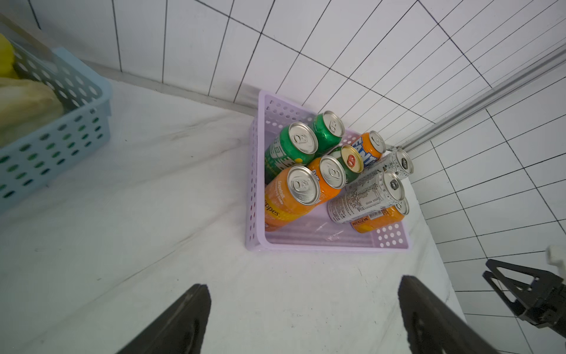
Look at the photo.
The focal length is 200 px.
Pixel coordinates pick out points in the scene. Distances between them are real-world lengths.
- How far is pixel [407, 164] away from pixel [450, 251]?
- Somewhere around 46.1 cm.
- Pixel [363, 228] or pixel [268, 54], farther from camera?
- Pixel [363, 228] is more distant.
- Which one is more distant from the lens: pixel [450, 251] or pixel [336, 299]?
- That would be pixel [450, 251].
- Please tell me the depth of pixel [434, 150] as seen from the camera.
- It's roughly 70.5 cm from the lens.
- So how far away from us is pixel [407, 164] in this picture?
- About 38.9 cm from the camera.
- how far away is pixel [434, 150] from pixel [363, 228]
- Somewhere around 48.7 cm.
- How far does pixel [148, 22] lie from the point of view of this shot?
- Approximately 27.9 cm.
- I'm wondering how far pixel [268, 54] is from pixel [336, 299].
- About 43.1 cm, straight-line.
